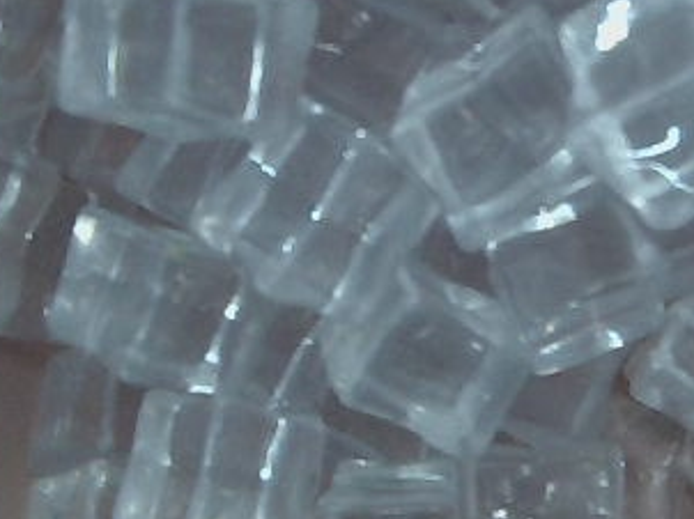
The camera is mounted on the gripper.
[INFO] the surface at <382, 483> distance from viewpoint: 16.6 cm.
[INFO] ice position in the image: <568, 267>
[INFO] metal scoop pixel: Not in this picture.
